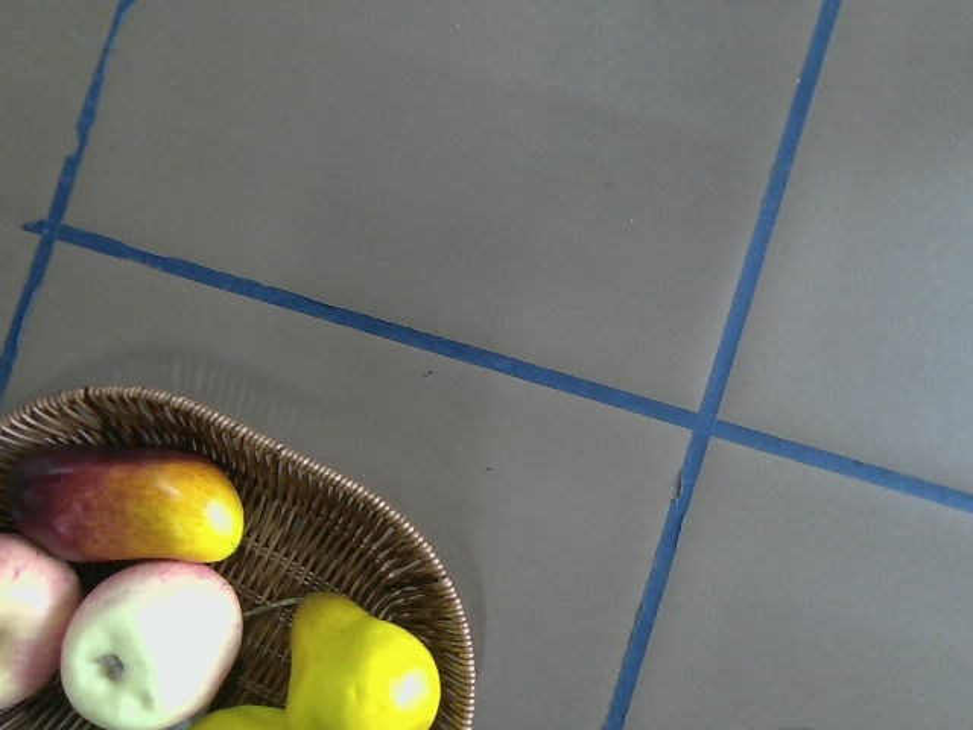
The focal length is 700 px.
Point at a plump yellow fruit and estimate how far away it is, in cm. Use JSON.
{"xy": [362, 676], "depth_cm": 32.7}
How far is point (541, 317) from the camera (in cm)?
40.4
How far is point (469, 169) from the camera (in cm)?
40.8
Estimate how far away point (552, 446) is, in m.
0.401
